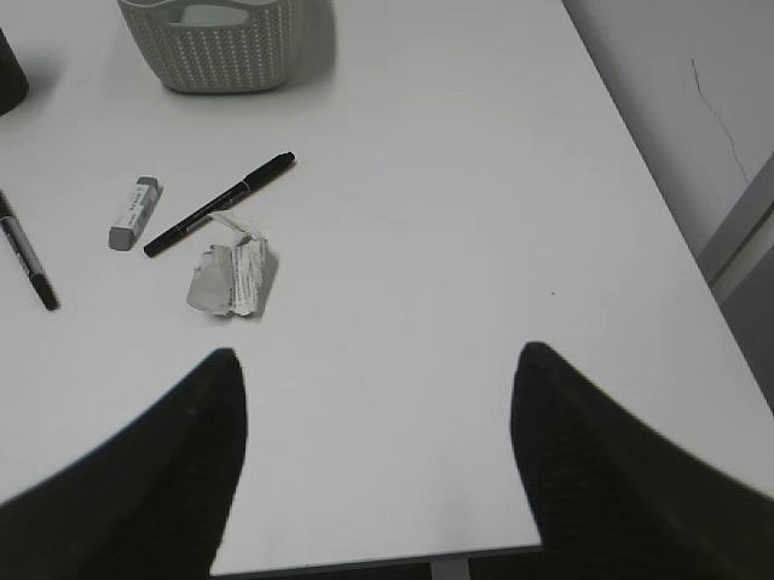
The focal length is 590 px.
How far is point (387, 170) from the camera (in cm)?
47.8
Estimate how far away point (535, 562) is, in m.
0.31
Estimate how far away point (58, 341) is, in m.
0.38
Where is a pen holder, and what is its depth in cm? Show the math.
Position in the image: (215, 47)
Edges: (138, 47), (299, 47)
Apparent span = 299 - 138 = 161 px
Real span ≈ 13.1 cm
Distance from the camera = focal length * real span / apparent span = 590 * 13.1 / 161 = 48.0 cm
